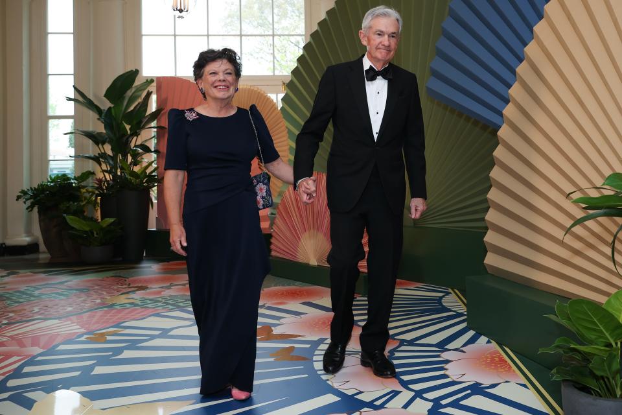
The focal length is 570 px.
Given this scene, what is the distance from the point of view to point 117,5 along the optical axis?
7086mm

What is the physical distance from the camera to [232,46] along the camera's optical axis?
760 cm

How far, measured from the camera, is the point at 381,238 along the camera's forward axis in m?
2.29

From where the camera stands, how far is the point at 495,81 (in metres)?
3.25

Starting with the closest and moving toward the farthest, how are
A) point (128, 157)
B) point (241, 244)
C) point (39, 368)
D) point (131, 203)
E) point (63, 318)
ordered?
point (241, 244)
point (39, 368)
point (63, 318)
point (131, 203)
point (128, 157)

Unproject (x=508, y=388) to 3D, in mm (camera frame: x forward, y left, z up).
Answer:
(2139, -736, -676)

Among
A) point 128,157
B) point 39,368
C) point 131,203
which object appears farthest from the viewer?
point 128,157

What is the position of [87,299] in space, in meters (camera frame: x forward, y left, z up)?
(3.97, 1.55, -0.63)

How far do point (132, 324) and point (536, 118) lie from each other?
2.36 meters

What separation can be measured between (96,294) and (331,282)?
243cm

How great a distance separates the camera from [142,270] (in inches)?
208

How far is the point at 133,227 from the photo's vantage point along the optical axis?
5.89 metres

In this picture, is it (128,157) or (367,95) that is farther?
(128,157)

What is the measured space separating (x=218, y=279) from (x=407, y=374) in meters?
0.88

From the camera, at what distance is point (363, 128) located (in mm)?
2275

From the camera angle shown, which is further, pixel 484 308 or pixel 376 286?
pixel 484 308

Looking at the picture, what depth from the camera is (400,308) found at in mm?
3498

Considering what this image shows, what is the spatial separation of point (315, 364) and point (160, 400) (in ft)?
2.23

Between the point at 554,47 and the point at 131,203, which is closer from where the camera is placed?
the point at 554,47

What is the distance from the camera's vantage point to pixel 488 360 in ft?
8.07

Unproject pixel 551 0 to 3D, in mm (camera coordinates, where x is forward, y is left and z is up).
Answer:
(2365, -993, 854)

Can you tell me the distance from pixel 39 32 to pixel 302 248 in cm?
479

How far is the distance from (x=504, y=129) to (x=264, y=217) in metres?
3.47
